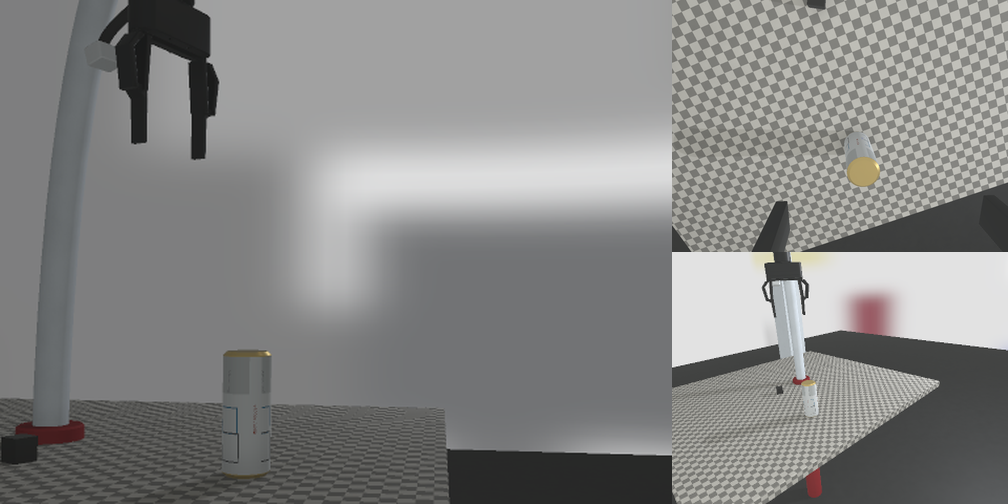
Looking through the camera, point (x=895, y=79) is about 18.2 in away.
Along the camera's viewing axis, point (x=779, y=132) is 19.3 in out.
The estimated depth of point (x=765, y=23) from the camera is 16.9 in.
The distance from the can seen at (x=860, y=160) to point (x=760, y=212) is 12.5 in.
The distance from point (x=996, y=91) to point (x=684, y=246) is 72.6 in.
